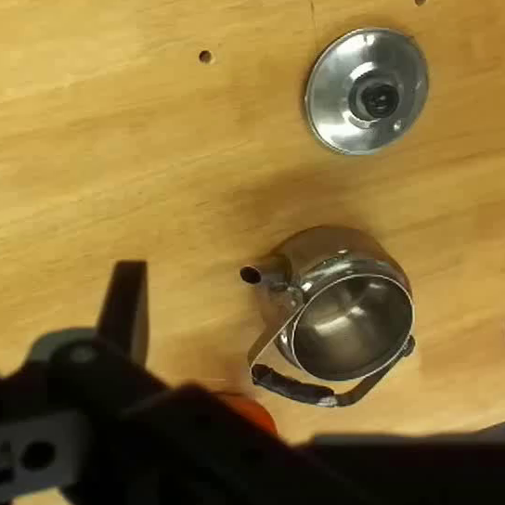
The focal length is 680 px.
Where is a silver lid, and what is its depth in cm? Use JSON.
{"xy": [369, 75], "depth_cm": 49.1}
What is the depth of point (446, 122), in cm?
53.1
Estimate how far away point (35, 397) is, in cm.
11.0
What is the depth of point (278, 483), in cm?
7.8
